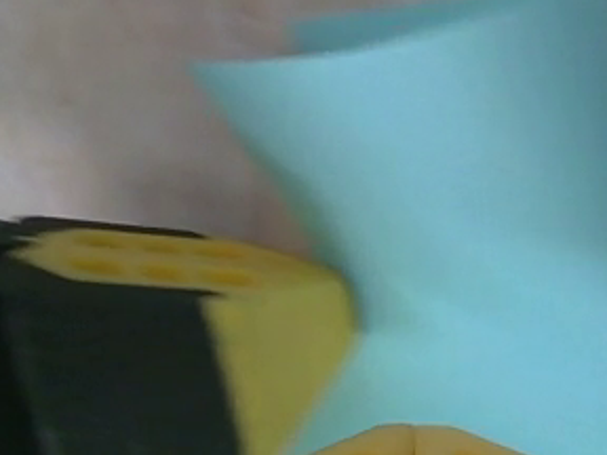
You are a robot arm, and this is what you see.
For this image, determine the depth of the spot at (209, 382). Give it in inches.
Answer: 5.5 inches.
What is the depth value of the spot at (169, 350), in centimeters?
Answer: The camera is 14.0 centimeters from the spot at (169, 350).
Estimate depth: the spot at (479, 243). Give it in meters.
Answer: I'd say 0.144 meters.
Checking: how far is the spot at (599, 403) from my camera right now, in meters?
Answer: Approximately 0.138 meters.
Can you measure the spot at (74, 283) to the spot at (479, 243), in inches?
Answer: It comes to 2.7 inches.
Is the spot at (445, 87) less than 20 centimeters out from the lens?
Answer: Yep
